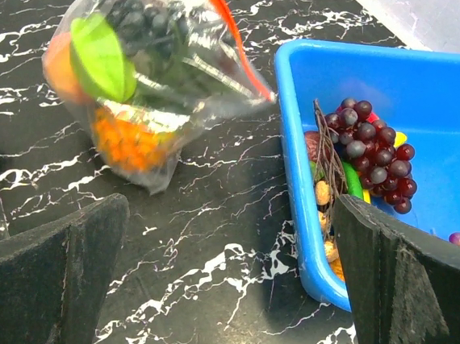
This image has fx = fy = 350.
The left-right offset of the bag at (140, 68) with respect to the end effector is 3 inches left.
